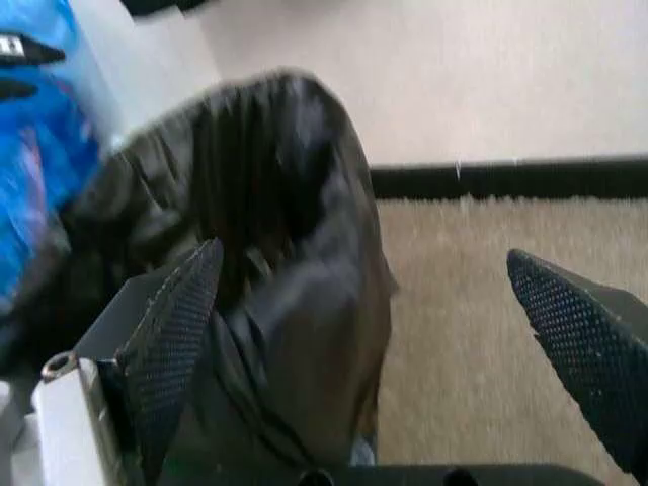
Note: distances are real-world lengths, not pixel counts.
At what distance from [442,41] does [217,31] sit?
1.104 feet

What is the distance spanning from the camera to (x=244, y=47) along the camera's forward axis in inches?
20.02

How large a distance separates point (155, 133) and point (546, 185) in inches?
20.39

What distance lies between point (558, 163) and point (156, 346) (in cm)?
54.5

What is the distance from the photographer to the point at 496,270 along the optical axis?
1.472 ft

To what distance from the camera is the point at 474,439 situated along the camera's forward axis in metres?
0.345

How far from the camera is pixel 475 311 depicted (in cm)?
42.7

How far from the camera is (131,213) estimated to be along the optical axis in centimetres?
31.6

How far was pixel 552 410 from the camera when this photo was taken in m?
0.340

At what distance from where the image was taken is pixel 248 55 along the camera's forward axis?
0.516 meters

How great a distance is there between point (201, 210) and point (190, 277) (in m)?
0.255

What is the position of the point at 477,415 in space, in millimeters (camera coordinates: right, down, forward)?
(174, 140, 359)

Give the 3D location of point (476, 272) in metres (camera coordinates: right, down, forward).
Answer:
(0.220, 0.027, 0.457)

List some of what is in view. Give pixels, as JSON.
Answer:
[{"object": "wrinkled bag", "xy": [274, 252]}]

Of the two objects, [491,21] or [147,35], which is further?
[147,35]

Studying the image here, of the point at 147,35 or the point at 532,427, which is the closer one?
the point at 532,427

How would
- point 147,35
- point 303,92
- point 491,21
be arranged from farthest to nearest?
1. point 147,35
2. point 491,21
3. point 303,92

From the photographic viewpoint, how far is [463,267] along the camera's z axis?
0.467 meters
